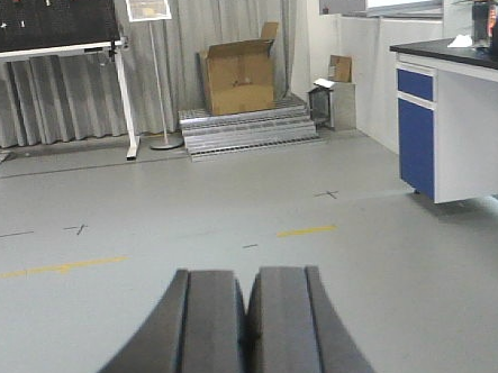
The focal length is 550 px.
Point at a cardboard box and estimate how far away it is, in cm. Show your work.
Location: (237, 69)
Edge pixels: (203, 73), (272, 65)
Span in the image = √((272 - 203)² + (73 - 65)²) = 69 px
True span ≈ 52.7 cm
Depth = focal length × true span / span in the image = 550 × 52.7 / 69 = 420.1 cm
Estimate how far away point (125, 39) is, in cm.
408.8
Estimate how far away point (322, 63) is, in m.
4.729
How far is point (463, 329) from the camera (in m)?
1.724
